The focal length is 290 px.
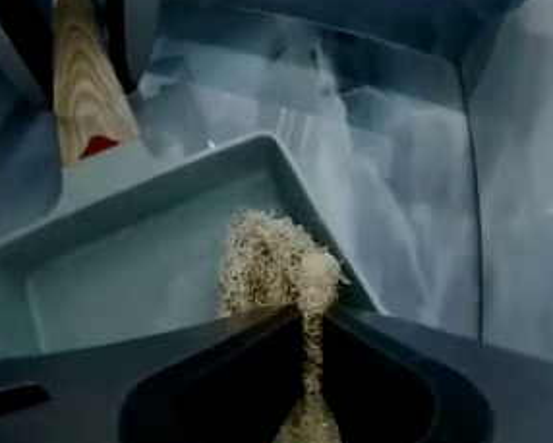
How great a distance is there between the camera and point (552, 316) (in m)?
0.090

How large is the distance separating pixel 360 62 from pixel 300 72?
0.051 meters

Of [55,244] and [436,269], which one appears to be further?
[436,269]

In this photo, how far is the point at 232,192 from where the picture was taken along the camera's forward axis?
158 mm

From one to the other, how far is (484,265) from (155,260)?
0.181 metres

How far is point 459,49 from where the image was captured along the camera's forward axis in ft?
0.623

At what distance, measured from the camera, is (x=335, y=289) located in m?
0.117

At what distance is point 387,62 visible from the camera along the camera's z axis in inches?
7.81

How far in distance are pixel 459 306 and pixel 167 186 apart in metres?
0.168

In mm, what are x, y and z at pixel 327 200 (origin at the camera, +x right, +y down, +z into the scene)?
(29, -12, 164)

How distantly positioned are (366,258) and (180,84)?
164 mm

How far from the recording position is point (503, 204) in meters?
0.134

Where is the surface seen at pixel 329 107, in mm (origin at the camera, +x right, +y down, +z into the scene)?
(35, -76, 183)

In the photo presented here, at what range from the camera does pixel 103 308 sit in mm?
139

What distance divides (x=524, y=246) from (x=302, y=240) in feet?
0.358

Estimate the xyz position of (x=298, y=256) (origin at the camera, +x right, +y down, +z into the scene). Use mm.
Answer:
(9, 15, 122)

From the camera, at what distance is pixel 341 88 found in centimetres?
18.8

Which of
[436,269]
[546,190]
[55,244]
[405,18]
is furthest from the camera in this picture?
[405,18]

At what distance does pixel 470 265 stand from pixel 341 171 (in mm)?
99

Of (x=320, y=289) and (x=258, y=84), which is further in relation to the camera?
(x=258, y=84)

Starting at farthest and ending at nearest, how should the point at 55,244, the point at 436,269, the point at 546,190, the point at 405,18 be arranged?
the point at 405,18, the point at 436,269, the point at 55,244, the point at 546,190

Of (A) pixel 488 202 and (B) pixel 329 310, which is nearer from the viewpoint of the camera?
(B) pixel 329 310

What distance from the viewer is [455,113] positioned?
0.614 ft
